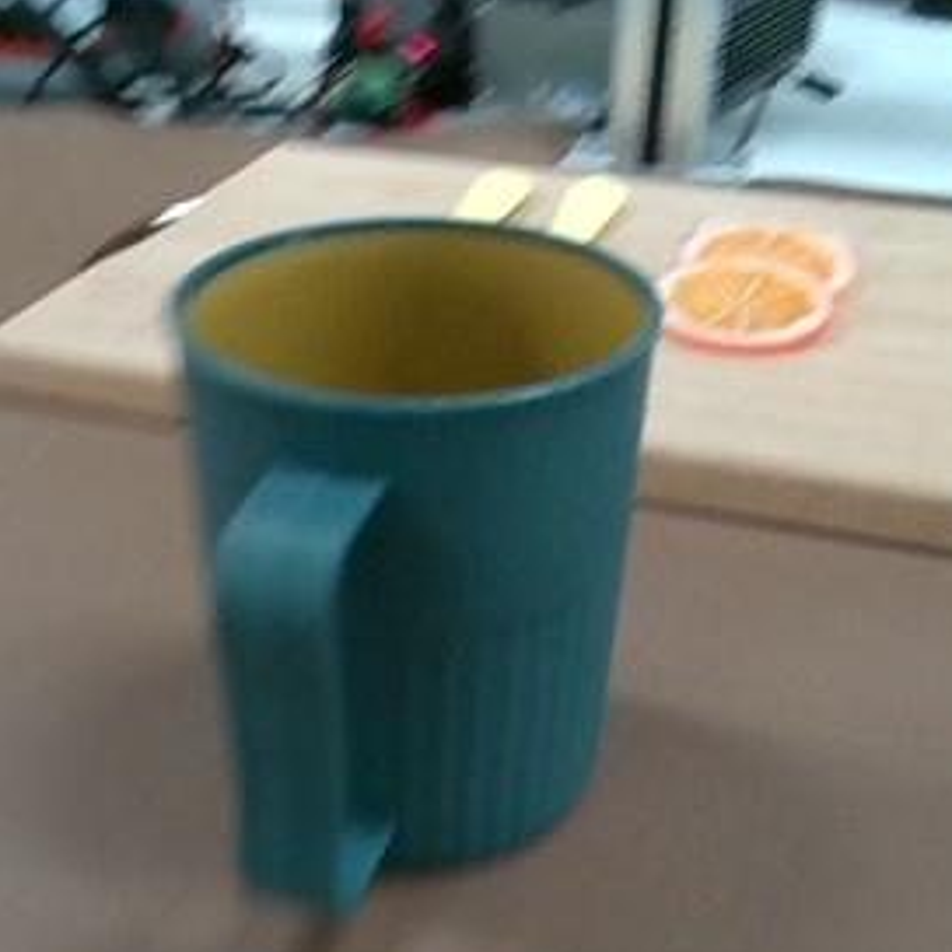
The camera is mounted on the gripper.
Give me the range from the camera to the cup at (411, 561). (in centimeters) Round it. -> I'd say 21 cm.
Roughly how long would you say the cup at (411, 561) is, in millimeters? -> I'd guess 121 mm.
